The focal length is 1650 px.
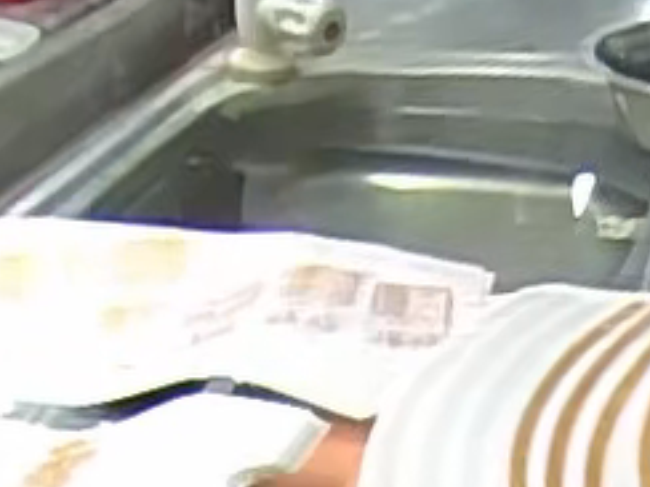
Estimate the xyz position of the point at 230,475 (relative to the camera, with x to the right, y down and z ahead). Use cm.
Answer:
(-3.0, 7.3, 52.2)

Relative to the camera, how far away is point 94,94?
44.40 inches

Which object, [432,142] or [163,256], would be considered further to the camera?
[432,142]

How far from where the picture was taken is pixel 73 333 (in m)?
0.67

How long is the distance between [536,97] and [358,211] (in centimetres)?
15.9

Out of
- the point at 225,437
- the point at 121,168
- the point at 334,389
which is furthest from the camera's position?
the point at 121,168

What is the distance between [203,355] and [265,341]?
0.03 metres

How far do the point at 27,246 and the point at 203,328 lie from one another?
0.12 m

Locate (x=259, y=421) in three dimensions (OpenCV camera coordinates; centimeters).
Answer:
(-2.2, 6.0, 56.1)

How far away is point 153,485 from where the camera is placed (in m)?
0.54

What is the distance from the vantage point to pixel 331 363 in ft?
2.07

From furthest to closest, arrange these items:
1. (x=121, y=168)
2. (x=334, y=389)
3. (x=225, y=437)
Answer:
(x=121, y=168)
(x=334, y=389)
(x=225, y=437)

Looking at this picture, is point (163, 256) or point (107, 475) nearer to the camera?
point (107, 475)

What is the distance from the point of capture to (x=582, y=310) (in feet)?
2.19

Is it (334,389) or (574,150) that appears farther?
(574,150)

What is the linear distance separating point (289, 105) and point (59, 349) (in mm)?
478

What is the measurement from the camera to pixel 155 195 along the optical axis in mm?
1018

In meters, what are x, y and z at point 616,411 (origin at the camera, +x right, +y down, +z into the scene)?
(0.100, 0.057, 0.578)

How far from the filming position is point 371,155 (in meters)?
1.12

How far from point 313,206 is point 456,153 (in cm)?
12.6

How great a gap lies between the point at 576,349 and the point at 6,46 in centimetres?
63.2

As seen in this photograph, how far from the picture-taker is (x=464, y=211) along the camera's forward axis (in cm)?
99.5

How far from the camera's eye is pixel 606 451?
0.55 m
